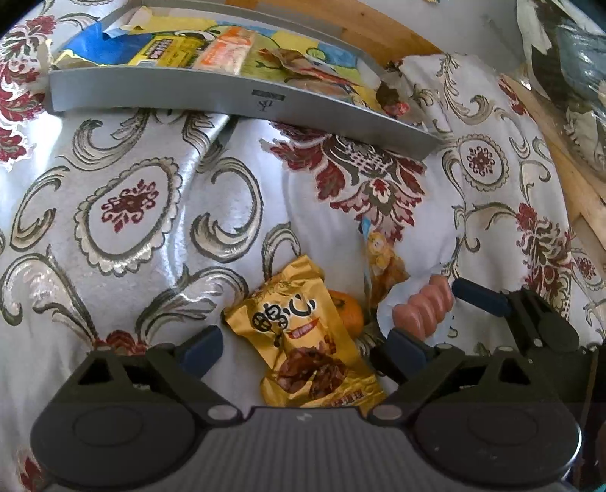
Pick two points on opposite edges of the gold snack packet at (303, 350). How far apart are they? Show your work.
True size ~ 5.0 cm
Edge pixels: (266, 370), (346, 328)
Size in the image = sqrt((346 - 266)**2 + (370 - 328)**2) = 90 px
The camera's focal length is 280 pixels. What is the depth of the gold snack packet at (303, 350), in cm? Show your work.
Depth = focal length * true size / size in the image = 280 * 5.0 / 90 = 15.6 cm
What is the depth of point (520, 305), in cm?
17.1
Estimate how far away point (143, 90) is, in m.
0.14
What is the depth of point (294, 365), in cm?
14.2
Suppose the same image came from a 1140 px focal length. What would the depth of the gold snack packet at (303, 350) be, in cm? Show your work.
Depth = focal length * true size / size in the image = 1140 * 5.0 / 90 = 63.3 cm
